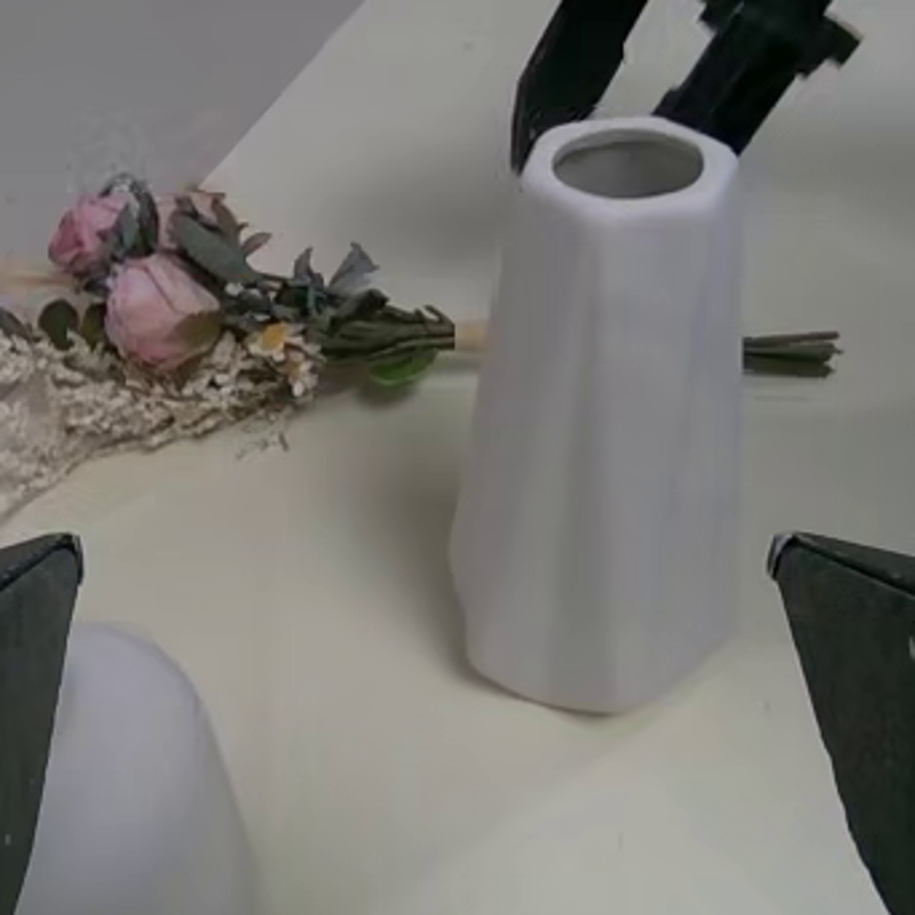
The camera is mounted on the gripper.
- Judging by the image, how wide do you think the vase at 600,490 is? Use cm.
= 6.0
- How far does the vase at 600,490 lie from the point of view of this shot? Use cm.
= 23.5
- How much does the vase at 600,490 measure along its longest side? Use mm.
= 143
